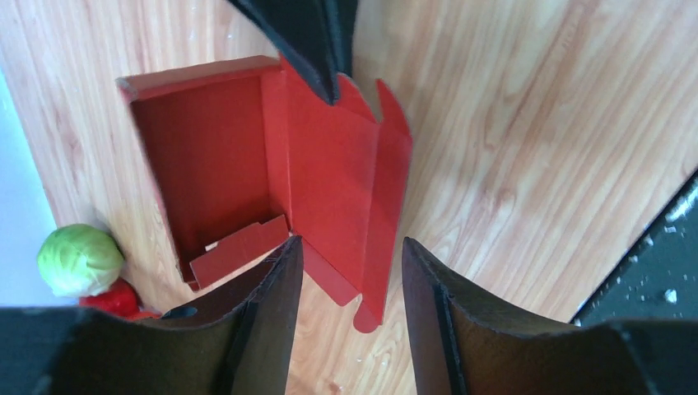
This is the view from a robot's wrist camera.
The scene depth at the open tray @ x=211, y=156 is 21.0 cm.
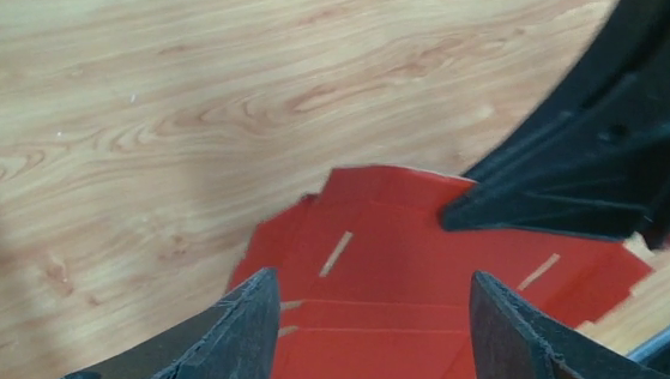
The scene depth at the spot at x=357, y=365 is 29.8 cm.
